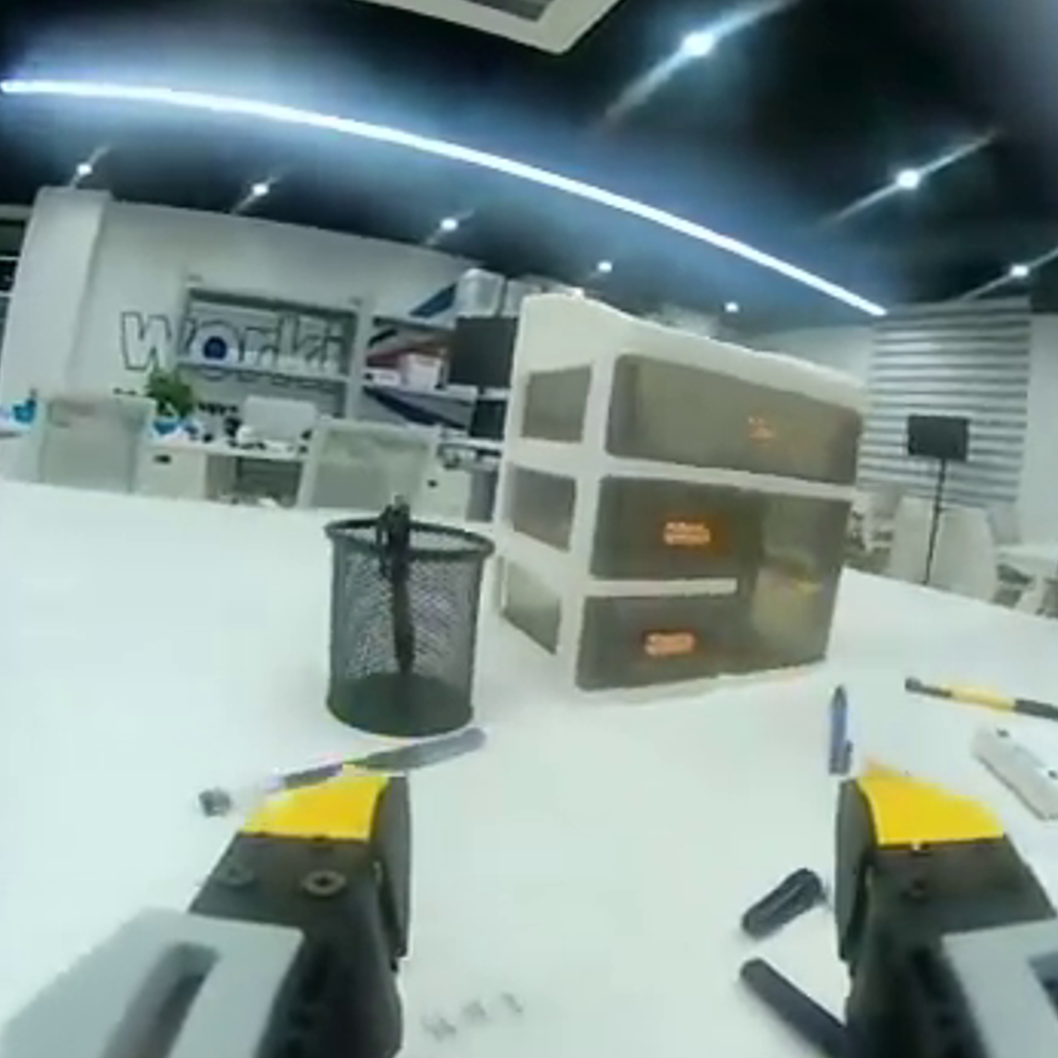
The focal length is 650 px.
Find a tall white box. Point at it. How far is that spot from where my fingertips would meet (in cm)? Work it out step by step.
Where the fingertips would meet: at (611, 729), depth: about 12.4 cm
Tall white box: at (677, 463), depth: about 37.8 cm
Forward = object depth - fingertip depth = 37.8 - 12.4 = 25.4 cm
Right of the fingertips: about 3.3 cm
Down from the fingertips: about -6.0 cm
Straight-line distance = sqrt(forward^2 + right^2 + down^2) = sqrt(25.4^2 + 3.3^2 + (-6.0)^2) = 26.3 cm
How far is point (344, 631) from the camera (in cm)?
28.4
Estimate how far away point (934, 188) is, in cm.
329.7
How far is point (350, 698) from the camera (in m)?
0.283
